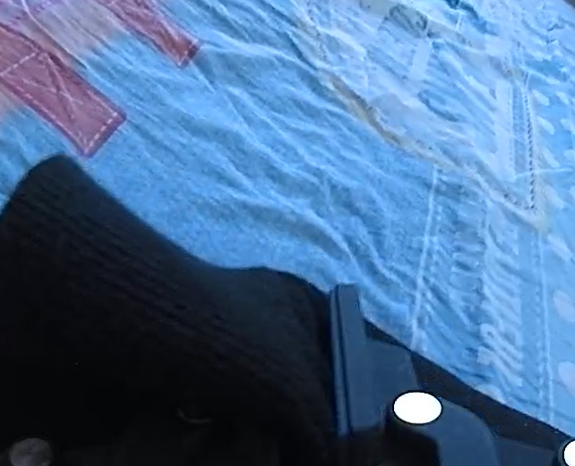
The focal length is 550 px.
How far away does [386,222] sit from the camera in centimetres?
37.1

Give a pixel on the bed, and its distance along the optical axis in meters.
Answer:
(236, 88), 0.381 meters

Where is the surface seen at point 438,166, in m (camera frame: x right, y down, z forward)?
(0.127, -0.054, 0.447)

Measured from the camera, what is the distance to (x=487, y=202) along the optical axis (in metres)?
0.449

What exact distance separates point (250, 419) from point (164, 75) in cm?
31.3

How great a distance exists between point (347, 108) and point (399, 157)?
0.191ft

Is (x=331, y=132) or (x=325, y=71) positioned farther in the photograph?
(x=325, y=71)

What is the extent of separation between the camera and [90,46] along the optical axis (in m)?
0.318

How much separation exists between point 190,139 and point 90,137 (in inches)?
2.53

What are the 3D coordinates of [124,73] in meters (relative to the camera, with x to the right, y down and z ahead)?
(-0.104, -0.098, 0.324)

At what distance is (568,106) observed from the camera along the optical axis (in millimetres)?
705

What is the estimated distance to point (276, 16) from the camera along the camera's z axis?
1.521ft

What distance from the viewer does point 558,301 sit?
42.0cm

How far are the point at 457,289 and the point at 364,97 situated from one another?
18.9 cm

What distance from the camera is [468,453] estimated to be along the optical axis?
0.212ft

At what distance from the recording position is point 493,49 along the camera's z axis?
0.688 metres

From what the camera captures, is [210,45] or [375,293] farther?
[210,45]

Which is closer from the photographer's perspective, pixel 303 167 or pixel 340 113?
pixel 303 167
